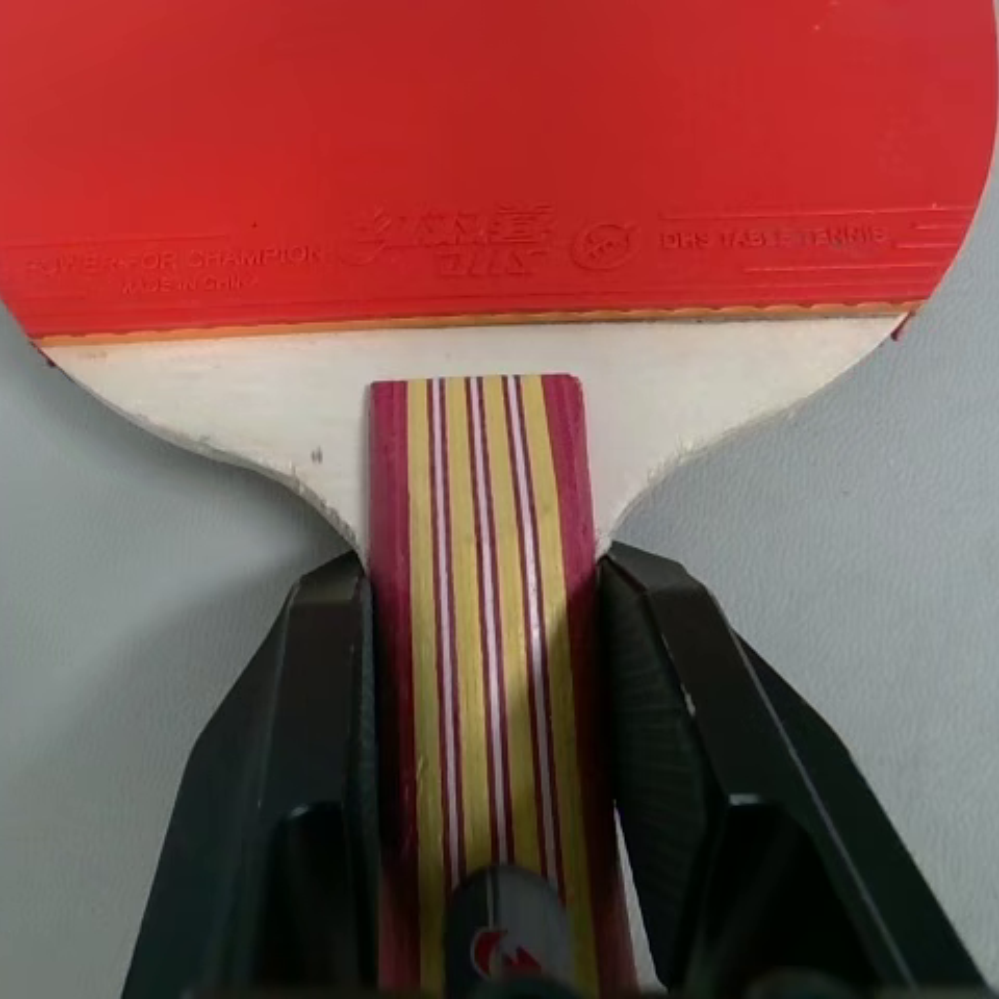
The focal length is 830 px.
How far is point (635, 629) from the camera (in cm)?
7.3
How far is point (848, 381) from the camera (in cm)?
11.9
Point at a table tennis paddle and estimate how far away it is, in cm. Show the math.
Position in the image: (244, 209)
Opposite edges: (23, 329), (893, 329)
Apparent size = 893 - 23 = 870 px
Physical size ≈ 10.9 cm
Distance = focal length × physical size / apparent size = 830 × 10.9 / 870 = 10.4 cm
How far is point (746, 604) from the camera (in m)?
0.110
